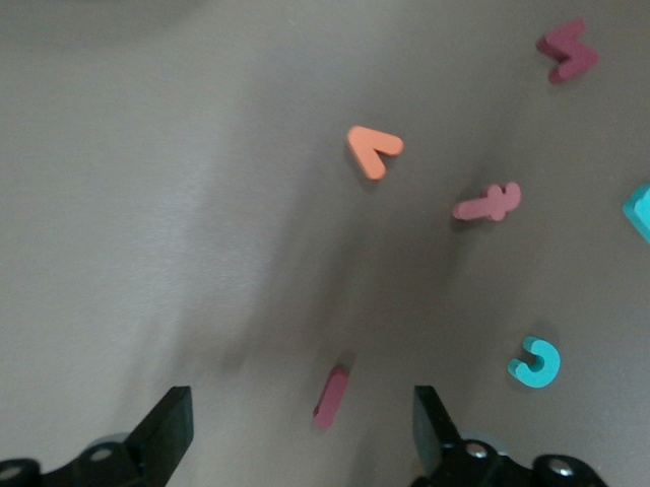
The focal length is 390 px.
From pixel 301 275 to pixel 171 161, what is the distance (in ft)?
0.263

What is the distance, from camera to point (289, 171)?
0.614 feet

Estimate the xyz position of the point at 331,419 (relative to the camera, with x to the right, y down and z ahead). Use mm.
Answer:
(2, 84, 191)

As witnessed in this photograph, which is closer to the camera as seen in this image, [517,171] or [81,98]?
[81,98]

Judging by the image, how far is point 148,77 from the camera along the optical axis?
0.178 m

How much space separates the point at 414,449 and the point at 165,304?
14.5 cm

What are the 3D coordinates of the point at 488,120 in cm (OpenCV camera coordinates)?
(8.0, -6.4, 19.7)

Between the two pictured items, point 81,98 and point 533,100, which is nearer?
point 81,98

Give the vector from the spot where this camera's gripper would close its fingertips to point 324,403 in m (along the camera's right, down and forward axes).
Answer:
(0.009, 0.013, 0.026)

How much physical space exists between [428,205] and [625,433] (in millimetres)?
168

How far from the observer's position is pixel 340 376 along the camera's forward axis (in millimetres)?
190

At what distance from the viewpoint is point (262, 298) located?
189 mm

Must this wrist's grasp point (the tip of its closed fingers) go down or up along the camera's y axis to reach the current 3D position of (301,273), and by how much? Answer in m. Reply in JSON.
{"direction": "up", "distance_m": 0.050}

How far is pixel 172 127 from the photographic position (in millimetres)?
180

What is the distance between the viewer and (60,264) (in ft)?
0.583

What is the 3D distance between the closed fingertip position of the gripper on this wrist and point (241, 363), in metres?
0.041

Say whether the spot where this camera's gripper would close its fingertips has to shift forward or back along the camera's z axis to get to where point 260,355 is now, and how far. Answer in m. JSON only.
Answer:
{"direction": "forward", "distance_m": 0.026}

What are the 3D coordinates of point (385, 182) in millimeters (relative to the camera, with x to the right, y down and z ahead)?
(28, -32, 193)

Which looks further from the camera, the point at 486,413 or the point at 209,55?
the point at 486,413

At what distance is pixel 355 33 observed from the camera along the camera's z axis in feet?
0.614

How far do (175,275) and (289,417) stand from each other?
89mm

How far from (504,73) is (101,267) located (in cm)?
21.6

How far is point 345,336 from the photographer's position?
19.4 centimetres

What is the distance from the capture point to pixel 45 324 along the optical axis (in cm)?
17.8

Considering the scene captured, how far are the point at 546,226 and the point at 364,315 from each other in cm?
10.6
